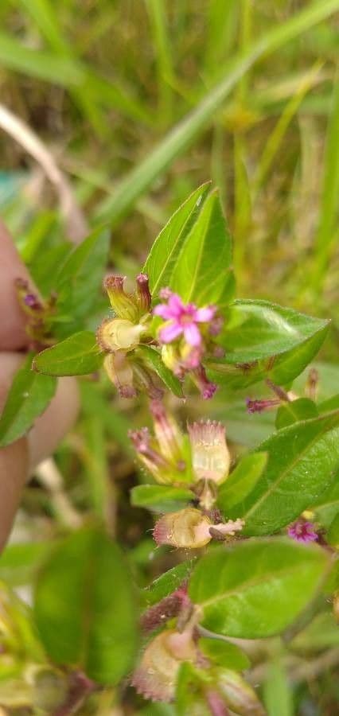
[request] For a two-finger grasp, how wide is the green leaf seen at x=88, y=607? Reply in plain English.
[reply] It's about 0.9 cm across.
[request] Nearer to camera: the green leaf seen at x=88, y=607, or the seed capsule seen at x=163, y=664? Reply in plain English.
[reply] Looks like the green leaf.
[request] Give me a length estimate for the flower cluster seen at x=187, y=470. Reply in plain English.
[reply] 1.8 cm, roughly.
[request] How far does the pink flower seen at x=181, y=319 sit from the green leaf seen at x=88, y=607? Reply in plain English.
[reply] ~3.4 cm
[request] How far away from the viewer does the flower cluster seen at x=187, y=470 sit? Reply in plain English.
[reply] 13.1 cm, roughly.
